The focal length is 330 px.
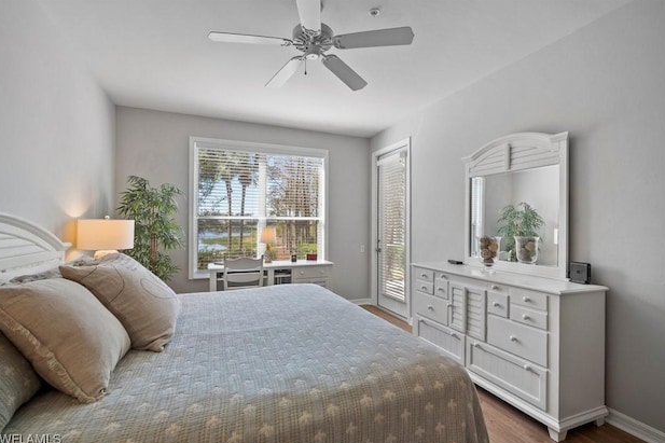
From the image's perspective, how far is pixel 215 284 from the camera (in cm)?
373

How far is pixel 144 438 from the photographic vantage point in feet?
2.97

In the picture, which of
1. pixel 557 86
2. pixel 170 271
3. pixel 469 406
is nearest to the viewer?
pixel 469 406

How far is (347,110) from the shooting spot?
12.9 ft

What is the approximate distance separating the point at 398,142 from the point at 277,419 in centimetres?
391

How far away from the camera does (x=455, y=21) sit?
2.20 m

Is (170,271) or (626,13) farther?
(170,271)

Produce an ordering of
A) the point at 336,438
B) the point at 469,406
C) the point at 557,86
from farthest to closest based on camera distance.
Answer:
the point at 557,86 > the point at 469,406 > the point at 336,438

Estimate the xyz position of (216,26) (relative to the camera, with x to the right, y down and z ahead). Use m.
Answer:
(-0.82, -1.37, 2.29)

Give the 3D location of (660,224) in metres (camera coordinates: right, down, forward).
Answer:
(1.92, 0.02, 1.91)

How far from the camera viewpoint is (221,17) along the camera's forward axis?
86.5 inches

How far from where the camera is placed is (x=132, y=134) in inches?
152

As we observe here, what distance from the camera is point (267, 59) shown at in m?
2.72

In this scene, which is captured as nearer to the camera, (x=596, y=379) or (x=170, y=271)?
(x=596, y=379)

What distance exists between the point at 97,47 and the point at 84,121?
0.62m

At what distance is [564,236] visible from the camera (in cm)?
234

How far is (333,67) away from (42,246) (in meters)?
2.16

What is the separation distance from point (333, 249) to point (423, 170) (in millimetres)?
1774

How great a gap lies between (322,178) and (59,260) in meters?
3.29

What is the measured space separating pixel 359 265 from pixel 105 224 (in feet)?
11.1

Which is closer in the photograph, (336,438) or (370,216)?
(336,438)

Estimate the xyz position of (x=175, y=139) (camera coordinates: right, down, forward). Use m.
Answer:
(-1.95, -1.02, 4.04)

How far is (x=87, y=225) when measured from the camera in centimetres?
257
